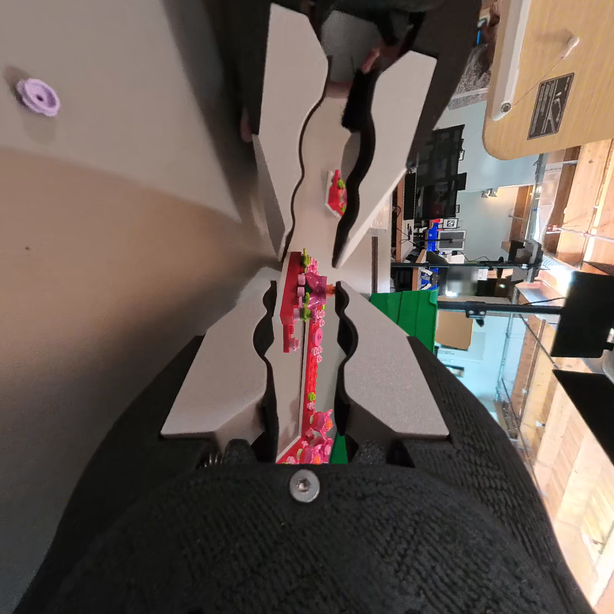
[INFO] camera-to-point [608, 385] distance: 44.7 centimetres
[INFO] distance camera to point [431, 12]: 9.9 centimetres
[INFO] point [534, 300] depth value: 451.8 centimetres
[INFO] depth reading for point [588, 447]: 399.8 centimetres
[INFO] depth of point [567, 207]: 484.9 centimetres
